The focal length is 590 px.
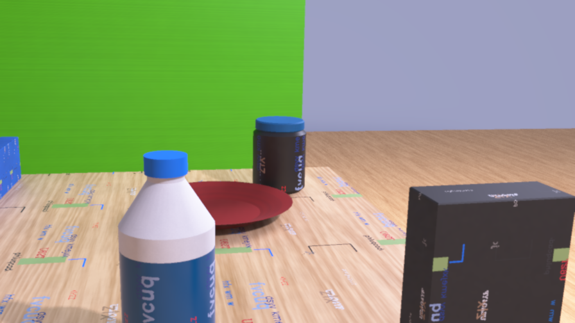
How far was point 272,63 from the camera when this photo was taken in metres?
1.32

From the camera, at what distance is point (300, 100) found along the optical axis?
135.6 cm

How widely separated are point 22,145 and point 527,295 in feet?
3.76

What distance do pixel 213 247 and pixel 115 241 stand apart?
1.061 ft

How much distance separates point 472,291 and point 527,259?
0.128 ft

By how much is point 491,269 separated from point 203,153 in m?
1.04

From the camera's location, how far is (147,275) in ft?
1.30

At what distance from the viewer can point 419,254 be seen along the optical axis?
13.96 inches

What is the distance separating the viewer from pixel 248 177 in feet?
3.33

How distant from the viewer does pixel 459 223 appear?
0.34m

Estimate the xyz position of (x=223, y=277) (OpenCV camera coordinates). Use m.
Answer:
(-0.066, 0.120, 0.610)

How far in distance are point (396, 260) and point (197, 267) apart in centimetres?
32.3

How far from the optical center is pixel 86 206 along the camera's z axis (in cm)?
83.6

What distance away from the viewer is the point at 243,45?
1.30m

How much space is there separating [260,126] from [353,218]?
208 mm

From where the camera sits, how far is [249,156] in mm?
1361

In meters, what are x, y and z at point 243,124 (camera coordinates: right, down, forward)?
(-0.099, -0.083, 1.342)

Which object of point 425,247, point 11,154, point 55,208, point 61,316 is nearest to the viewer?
point 425,247

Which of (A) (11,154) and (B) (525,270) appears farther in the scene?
(A) (11,154)

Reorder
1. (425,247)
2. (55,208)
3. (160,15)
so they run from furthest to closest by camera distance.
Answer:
1. (160,15)
2. (55,208)
3. (425,247)

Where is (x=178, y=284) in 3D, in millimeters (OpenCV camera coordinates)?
(-73, 83, 400)

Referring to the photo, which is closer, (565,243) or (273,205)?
(565,243)
